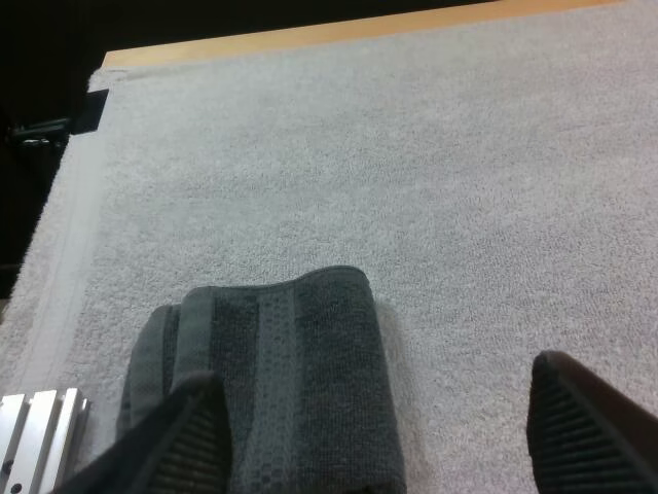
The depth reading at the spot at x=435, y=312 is 11.2 inches.
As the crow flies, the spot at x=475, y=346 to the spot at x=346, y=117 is 7.2 inches.
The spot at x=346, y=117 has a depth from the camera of 15.3 inches.
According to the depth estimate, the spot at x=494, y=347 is 10.4 inches from the camera.
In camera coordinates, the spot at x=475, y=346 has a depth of 10.5 inches.
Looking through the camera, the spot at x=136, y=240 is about 13.5 inches away.
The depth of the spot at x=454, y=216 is 12.6 inches.
